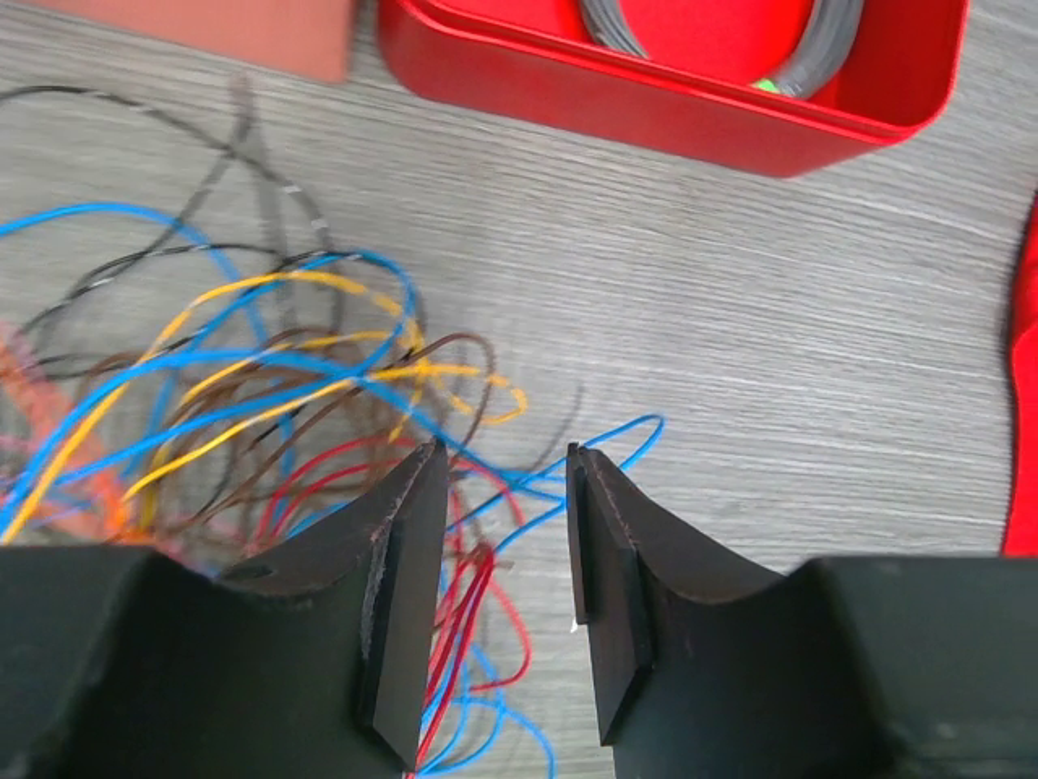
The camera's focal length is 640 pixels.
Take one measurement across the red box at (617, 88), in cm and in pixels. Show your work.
Real size ~ 17.8 cm
Opposite edges: (409, 88), (951, 88)
Apparent size = 951 - 409 = 542 px
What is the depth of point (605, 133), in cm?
23.3
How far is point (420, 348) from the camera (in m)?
0.23
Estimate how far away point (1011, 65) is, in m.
0.28
